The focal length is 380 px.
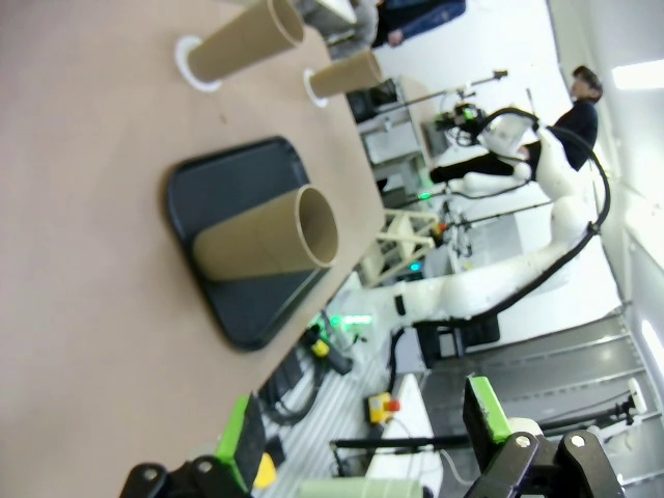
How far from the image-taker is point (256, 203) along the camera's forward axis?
55.5 cm

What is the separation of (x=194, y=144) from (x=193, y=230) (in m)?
0.120

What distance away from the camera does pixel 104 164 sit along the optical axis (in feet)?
1.102

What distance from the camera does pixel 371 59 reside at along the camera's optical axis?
73.3 cm

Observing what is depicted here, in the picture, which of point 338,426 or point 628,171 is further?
point 628,171

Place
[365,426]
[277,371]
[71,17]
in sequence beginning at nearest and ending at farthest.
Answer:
[71,17] → [277,371] → [365,426]

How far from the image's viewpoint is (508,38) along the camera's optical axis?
238.0 centimetres

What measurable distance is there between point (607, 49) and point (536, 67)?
41.77 inches

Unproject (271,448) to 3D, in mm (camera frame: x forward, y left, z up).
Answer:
(664, 119, -374)

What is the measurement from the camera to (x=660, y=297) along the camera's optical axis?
9.126 ft

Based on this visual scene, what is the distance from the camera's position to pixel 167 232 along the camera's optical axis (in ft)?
1.322

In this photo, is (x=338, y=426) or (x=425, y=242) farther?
(x=425, y=242)

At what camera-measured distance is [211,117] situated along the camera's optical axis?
500 millimetres

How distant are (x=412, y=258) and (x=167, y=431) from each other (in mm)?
1864

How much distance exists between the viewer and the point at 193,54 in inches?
17.97

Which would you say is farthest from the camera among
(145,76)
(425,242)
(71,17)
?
(425,242)

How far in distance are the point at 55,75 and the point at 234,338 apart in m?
0.374

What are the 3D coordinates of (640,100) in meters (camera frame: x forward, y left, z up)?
(2.319, -2.704, 1.369)

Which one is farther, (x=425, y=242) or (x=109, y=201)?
(x=425, y=242)

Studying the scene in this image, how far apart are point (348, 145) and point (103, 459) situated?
86.1 centimetres

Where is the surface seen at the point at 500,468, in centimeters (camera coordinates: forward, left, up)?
(7.5, -4.0, -5.1)

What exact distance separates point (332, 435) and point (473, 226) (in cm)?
213.6

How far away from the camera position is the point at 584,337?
3.553 metres
